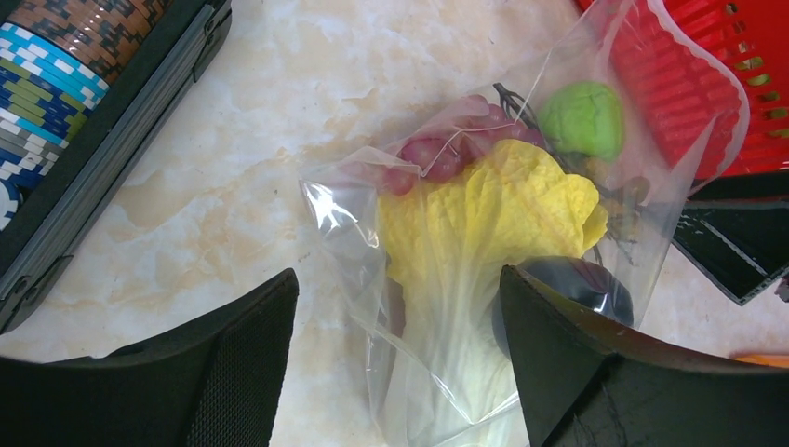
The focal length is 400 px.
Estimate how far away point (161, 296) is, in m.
0.220
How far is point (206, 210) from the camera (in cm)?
23.3
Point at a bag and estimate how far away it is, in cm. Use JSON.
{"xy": [529, 182], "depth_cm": 21.7}
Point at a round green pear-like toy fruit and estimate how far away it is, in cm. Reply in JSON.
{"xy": [579, 116], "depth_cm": 29.8}
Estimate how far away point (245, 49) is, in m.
0.250
